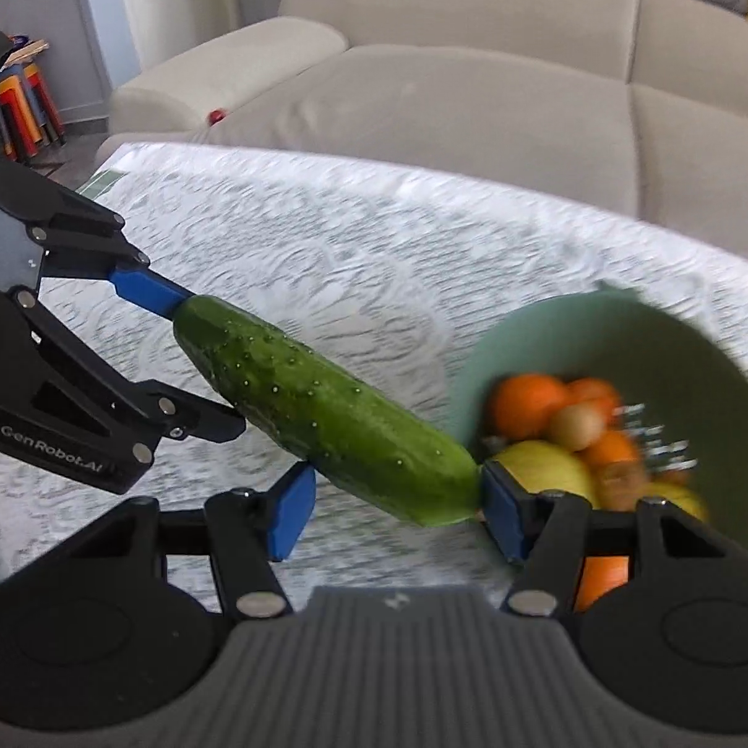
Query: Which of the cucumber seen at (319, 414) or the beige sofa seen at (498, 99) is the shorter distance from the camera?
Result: The cucumber
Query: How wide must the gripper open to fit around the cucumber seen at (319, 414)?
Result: Roughly 3.2 centimeters
